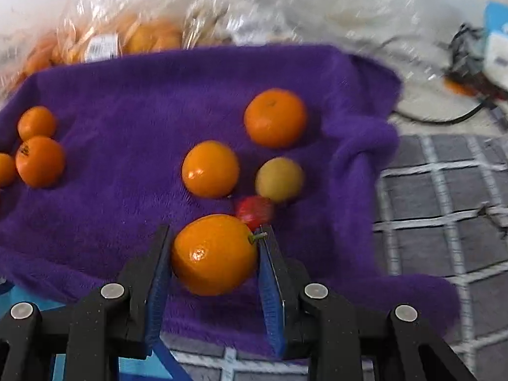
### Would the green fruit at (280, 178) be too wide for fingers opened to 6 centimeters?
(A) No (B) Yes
(A) No

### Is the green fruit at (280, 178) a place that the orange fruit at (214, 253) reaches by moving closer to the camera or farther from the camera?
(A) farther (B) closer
(A) farther

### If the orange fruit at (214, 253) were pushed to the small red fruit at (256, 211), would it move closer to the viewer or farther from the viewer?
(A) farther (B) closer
(A) farther

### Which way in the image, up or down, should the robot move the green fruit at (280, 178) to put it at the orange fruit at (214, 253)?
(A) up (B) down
(B) down

